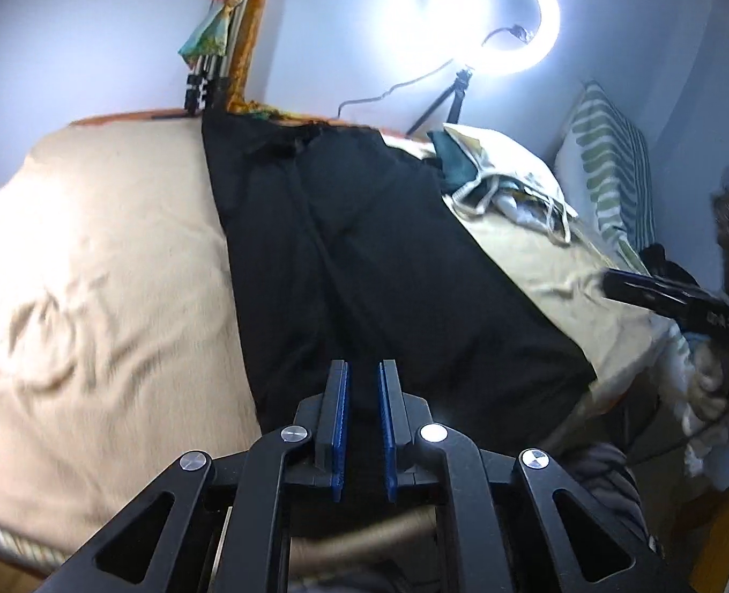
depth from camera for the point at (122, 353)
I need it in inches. Around 6.3 inches.
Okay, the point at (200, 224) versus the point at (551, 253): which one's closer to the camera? The point at (200, 224).
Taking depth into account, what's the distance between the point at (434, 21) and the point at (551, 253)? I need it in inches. Around 17.8 inches.
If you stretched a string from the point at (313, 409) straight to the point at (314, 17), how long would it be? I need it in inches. Around 23.9 inches.
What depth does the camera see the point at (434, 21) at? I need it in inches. Around 16.9 inches.
